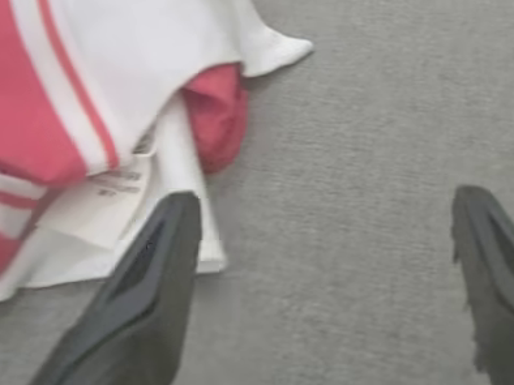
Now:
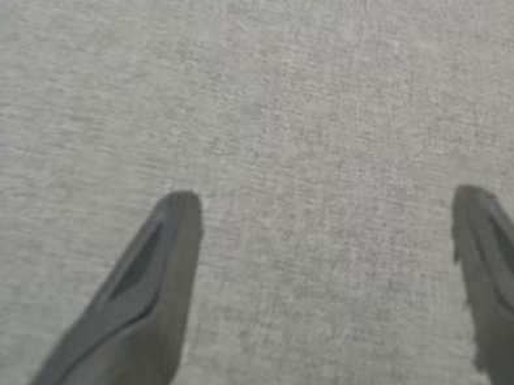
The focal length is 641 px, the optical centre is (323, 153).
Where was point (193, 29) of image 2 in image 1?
[417, 91]
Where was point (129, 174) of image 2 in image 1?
[394, 181]
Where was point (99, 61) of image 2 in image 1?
[361, 115]
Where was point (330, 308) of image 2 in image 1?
out of view
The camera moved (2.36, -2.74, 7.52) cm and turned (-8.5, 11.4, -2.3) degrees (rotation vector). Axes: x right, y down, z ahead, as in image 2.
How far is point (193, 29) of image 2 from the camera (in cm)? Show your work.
In image 1: (417, 91)
Lens distortion: small
With the camera's turn undone = (417, 91) rotated by (8.5, -11.4, 2.3) degrees = (294, -5)
Shift in x = 294 - 193 = 101 px
Pixels from centre = 294 - 323 = -29 px
Depth = (focal length × move right - pixels from centre × move ahead) / shift = (641 × 2.36 - (-29) × 7.52) / 101 = (1512.76 - (-218.08)) / 101 = 1730.84 / 101 = 17.1 cm
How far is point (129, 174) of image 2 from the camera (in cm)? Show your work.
In image 1: (394, 181)
Lens distortion: small
With the camera's turn undone = (394, 181) rotated by (8.5, -11.4, 2.3) degrees = (267, 86)
Shift in x = 267 - 129 = 138 px
Pixels from centre = 267 - 323 = -56 px
Depth = (focal length × move right - pixels from centre × move ahead) / shift = (641 × 2.36 - (-56) × 7.52) / 138 = (1512.76 - (-421.12)) / 138 = 1933.88 / 138 = 14.0 cm
